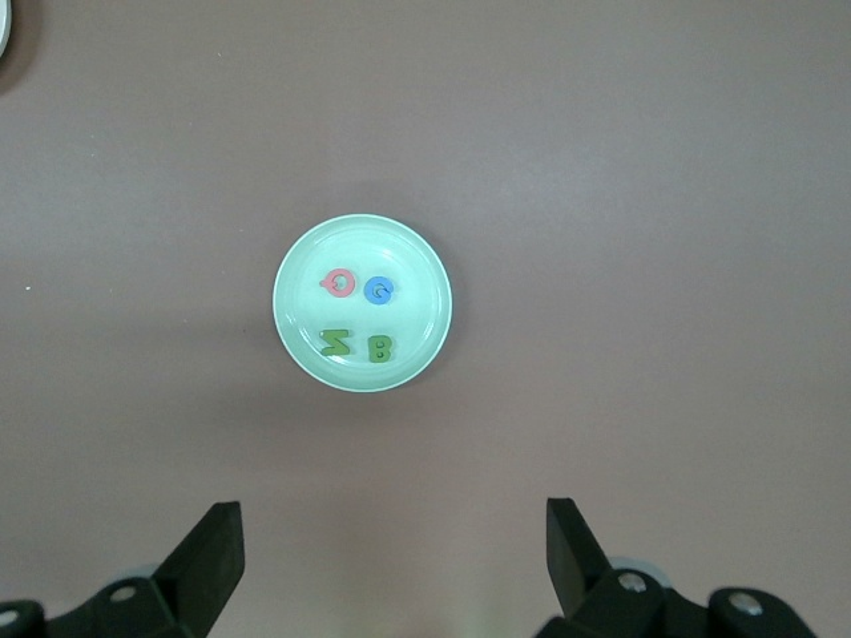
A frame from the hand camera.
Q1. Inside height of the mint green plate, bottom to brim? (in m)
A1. 0.020

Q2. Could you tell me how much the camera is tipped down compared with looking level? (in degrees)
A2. 81

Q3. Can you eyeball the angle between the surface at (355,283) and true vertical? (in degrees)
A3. 87

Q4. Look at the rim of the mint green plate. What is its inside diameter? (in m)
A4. 0.187

